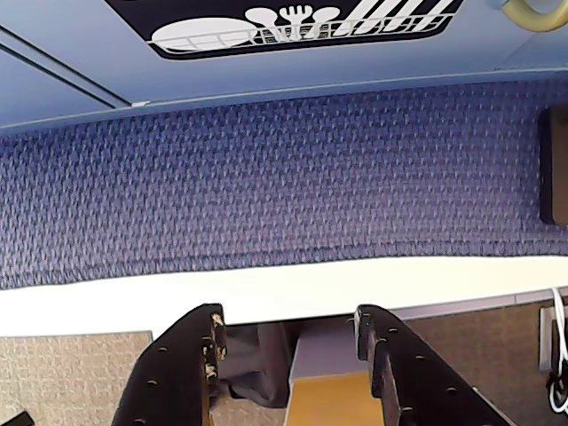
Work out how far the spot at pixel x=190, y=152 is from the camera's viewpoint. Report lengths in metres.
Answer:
0.311 metres
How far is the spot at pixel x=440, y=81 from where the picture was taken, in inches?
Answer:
12.0 inches
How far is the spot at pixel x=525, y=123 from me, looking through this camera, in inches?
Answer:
12.2 inches
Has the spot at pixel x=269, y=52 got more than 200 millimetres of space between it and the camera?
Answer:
Yes
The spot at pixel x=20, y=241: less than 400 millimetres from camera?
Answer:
Yes
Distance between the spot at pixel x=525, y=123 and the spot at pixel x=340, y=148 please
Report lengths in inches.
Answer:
4.0 inches
